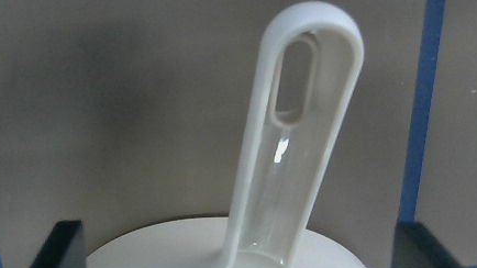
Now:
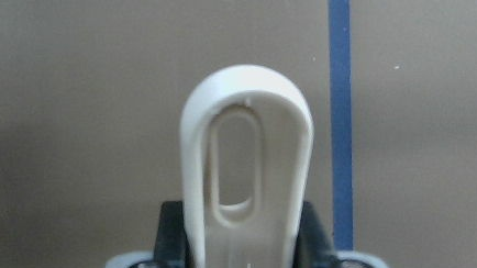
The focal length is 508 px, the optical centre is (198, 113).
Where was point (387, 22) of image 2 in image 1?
[473, 53]
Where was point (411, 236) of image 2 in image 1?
[465, 228]
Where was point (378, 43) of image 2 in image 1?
[462, 71]
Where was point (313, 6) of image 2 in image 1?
[408, 38]
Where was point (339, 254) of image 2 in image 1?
on the gripper
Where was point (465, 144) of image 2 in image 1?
out of view
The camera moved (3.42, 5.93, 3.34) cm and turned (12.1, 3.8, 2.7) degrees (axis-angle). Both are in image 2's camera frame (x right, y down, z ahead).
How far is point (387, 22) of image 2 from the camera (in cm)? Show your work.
In image 1: (473, 53)
Lens distortion: small
With the camera's turn undone = (473, 53) rotated by (-12.1, -3.8, -2.7) degrees = (429, 149)
Parallax in y = 149 - 22 = 127 px
Pixels from centre = 149 - 113 = 36 px
Depth = (focal length * move down - pixels from centre * move ahead) / parallax = (508 * 5.93 - 36 * 3.34) / 127 = (3012.44 - 120.24) / 127 = 2892.2 / 127 = 22.8 cm
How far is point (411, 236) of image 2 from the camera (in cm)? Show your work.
In image 1: (465, 228)
Lens distortion: small
With the camera's turn undone = (465, 228) rotated by (-12.1, -3.8, -2.7) degrees = (448, 329)
Parallax in y = 329 - 236 = 93 px
Pixels from centre = 329 - 113 = 216 px
Depth = (focal length * move down - pixels from centre * move ahead) / parallax = (508 * 5.93 - 216 * 3.34) / 93 = (3012.44 - 721.44) / 93 = 2291 / 93 = 24.6 cm
